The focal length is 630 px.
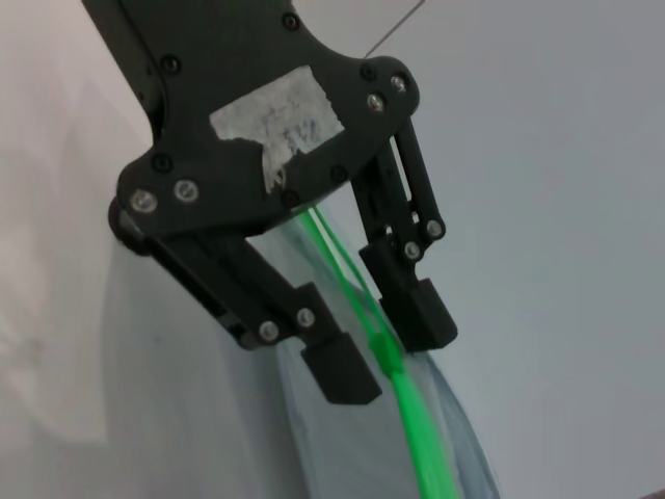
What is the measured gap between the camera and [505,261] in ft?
1.493

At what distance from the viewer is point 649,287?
0.391 metres

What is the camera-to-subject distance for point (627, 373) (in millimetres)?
391

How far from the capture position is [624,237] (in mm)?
405

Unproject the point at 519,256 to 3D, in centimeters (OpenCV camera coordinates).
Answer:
(12.8, 0.4, 44.9)

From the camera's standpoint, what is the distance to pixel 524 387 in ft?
1.425

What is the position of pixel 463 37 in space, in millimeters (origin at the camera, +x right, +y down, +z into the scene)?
(100, -171, 508)

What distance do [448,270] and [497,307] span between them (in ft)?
0.161

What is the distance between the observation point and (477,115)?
48.8cm

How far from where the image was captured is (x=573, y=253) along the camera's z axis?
42.5 centimetres

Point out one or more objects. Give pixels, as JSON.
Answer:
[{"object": "zipper", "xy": [400, 384]}]

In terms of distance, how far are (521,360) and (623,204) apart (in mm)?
124

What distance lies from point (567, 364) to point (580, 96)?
0.183 meters

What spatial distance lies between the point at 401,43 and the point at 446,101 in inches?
3.08

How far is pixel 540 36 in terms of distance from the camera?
46.4 cm
